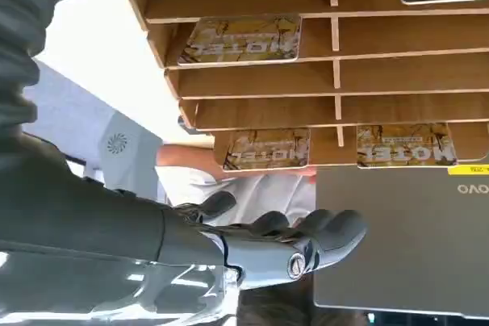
Q: How much length does the yellow patterned card located at (393, 144) have?
A: approximately 56 millimetres
